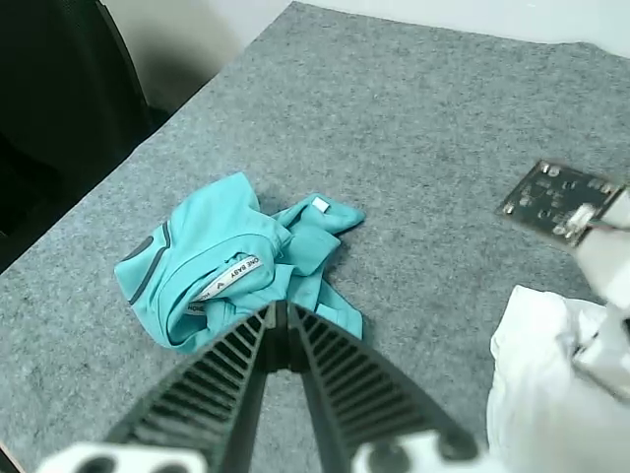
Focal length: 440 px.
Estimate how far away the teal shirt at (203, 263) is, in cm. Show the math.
Physical size ≈ 16.7 cm
Edge pixels: (115, 271), (331, 252)
Apparent size = √((331 - 115)² + (271 - 252)²) = 217 px
Distance = focal length · physical size / apparent size = 440 · 16.7 / 217 = 33.9 cm
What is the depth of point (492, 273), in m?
0.334
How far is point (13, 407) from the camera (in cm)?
34.8
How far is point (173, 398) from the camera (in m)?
0.090
